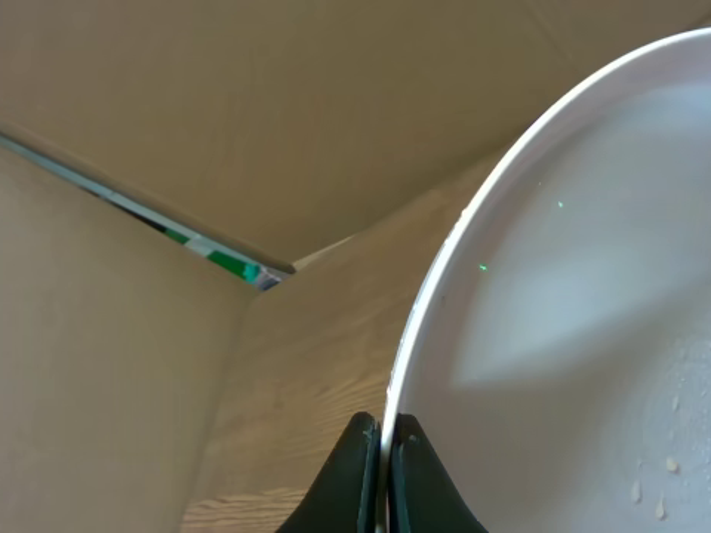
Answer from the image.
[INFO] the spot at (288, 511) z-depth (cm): 56.2
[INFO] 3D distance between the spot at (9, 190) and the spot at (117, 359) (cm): 31.0
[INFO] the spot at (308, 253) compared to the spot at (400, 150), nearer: spot at (400, 150)
